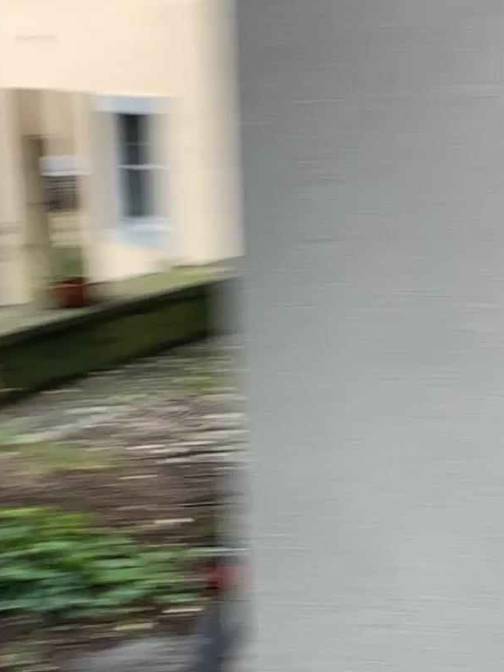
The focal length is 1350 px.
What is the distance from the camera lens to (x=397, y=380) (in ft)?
5.42

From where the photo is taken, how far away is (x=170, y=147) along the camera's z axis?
172 cm

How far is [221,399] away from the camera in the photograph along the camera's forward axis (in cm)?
179

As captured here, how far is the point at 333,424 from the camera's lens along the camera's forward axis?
171cm

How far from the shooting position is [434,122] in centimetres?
155

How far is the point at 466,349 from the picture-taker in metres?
1.59

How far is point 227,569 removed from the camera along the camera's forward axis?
1.84m
